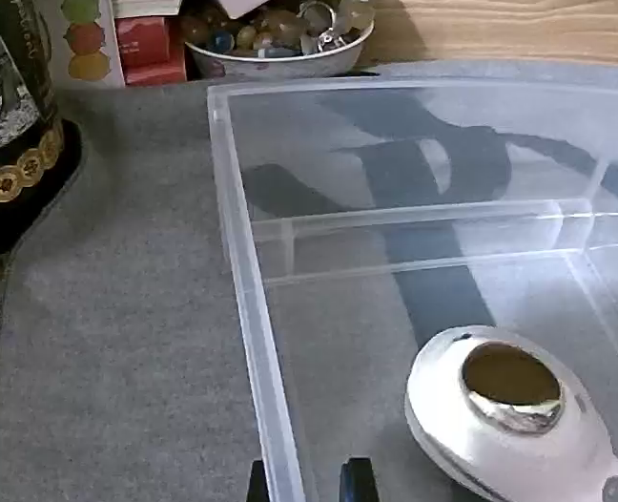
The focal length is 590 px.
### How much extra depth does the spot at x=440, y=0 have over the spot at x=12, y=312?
About 17.9 centimeters.

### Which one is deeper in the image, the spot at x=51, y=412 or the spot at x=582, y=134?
The spot at x=582, y=134.

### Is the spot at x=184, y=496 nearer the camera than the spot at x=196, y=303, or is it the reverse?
The spot at x=184, y=496.

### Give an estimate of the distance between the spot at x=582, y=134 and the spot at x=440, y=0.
About 21.3 centimeters.

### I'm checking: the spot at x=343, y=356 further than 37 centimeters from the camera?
No.

